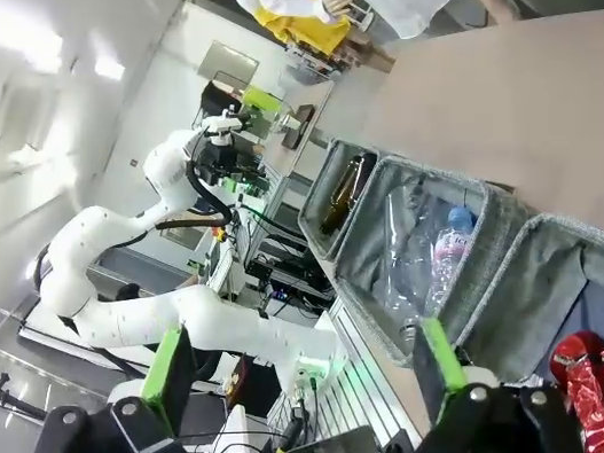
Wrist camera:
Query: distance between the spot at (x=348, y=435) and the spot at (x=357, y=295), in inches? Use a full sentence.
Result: Going straight from the spot at (x=348, y=435) to the spot at (x=357, y=295) covers 10.3 in.
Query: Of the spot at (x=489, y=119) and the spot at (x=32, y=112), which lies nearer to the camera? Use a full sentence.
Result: For the spot at (x=489, y=119) versus the spot at (x=32, y=112), closer to the camera is the spot at (x=489, y=119).
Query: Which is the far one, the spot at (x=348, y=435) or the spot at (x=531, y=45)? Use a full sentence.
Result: Between the spot at (x=348, y=435) and the spot at (x=531, y=45), the greater distance from the camera belongs to the spot at (x=348, y=435).
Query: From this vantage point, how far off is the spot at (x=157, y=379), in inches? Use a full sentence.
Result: Along the camera's viewing axis, the spot at (x=157, y=379) is 4.1 in out.
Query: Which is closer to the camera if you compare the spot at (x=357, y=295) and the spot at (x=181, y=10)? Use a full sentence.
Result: From the camera's viewpoint, the closer of the spot at (x=357, y=295) and the spot at (x=181, y=10) is the spot at (x=357, y=295).
